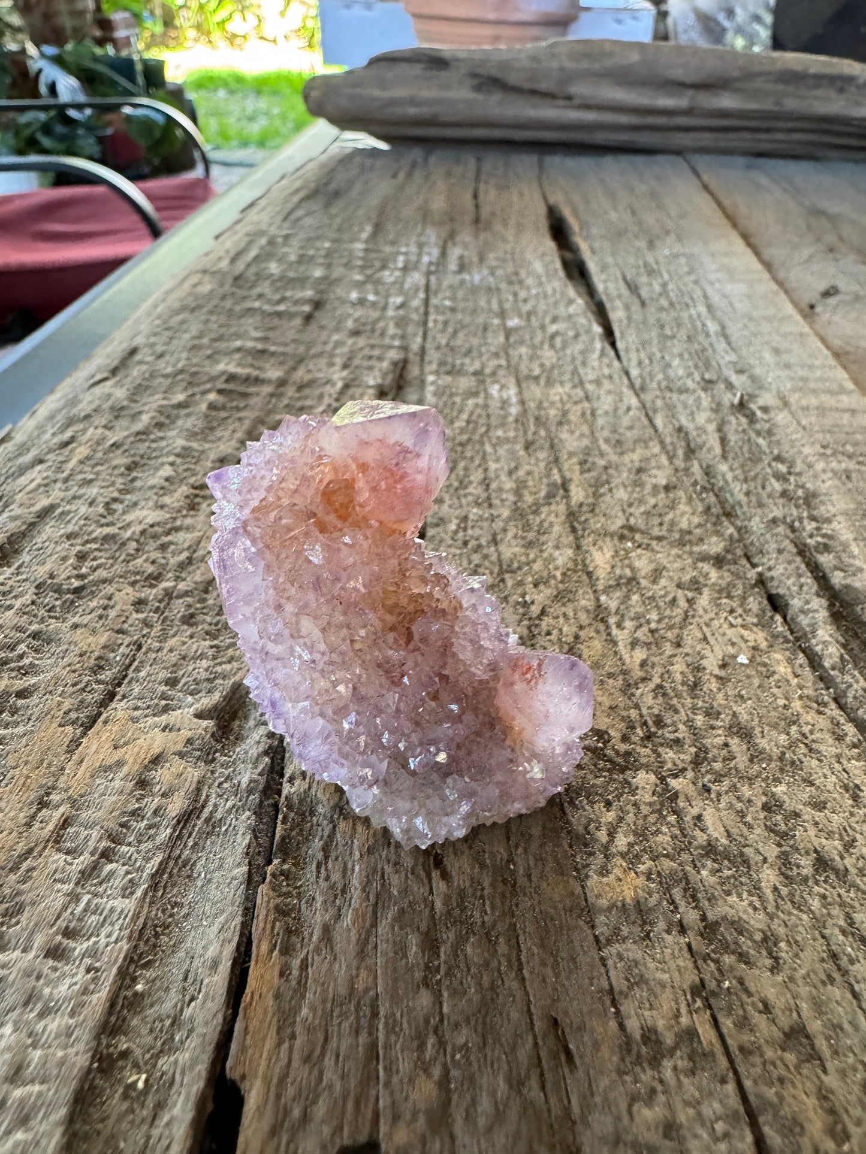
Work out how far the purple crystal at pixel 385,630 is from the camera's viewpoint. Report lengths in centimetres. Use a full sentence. The camera is separated from the purple crystal at pixel 385,630 by 11.5 centimeters.
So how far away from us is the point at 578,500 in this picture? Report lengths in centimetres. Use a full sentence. Looking through the camera, the point at 578,500 is about 15.2 centimeters away.
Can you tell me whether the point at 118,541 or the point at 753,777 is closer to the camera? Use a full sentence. From the camera's viewpoint, the closer of the point at 118,541 and the point at 753,777 is the point at 753,777.
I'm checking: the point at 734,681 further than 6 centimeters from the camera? yes
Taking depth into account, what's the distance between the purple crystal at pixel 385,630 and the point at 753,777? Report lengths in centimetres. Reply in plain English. Straight-line distance, the purple crystal at pixel 385,630 to the point at 753,777: 3.9 centimeters.
